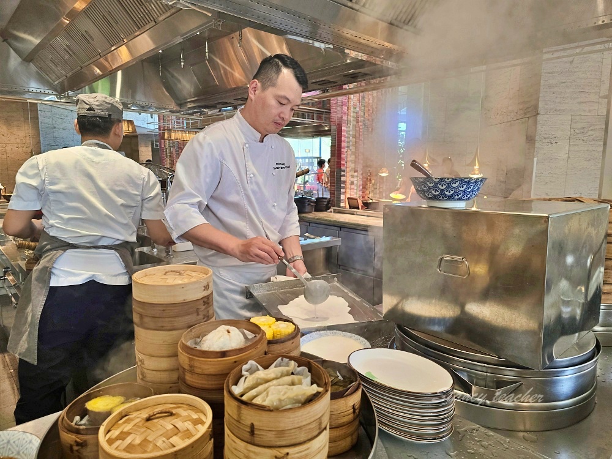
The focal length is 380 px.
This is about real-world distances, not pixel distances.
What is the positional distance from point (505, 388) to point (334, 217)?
507 cm

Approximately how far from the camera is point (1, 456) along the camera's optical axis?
2.53ft

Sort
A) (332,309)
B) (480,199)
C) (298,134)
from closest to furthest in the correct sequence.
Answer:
(480,199)
(332,309)
(298,134)

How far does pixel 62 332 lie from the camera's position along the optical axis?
6.63 ft

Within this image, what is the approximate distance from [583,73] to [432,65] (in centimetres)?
271

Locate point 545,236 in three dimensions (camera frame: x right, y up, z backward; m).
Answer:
(0.54, -0.02, -0.86)

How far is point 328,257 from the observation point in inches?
198

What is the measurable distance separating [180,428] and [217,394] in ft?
0.35

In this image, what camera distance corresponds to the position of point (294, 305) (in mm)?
1751

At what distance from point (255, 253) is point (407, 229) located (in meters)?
0.69

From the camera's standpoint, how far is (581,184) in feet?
13.9

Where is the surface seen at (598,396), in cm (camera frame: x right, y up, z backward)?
(82, -47, -108)

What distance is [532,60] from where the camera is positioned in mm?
4363

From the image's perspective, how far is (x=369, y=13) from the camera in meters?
2.19

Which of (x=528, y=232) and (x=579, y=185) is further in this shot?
(x=579, y=185)

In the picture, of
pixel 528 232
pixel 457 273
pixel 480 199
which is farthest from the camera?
pixel 480 199

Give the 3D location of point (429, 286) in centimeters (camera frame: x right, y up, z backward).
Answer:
(36, -17, -111)

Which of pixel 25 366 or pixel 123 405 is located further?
pixel 25 366

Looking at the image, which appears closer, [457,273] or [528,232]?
[528,232]

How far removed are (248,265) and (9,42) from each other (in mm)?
5273

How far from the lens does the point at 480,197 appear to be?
1.35 meters

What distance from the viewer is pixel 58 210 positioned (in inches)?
79.6

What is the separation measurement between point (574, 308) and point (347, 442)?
0.72 m
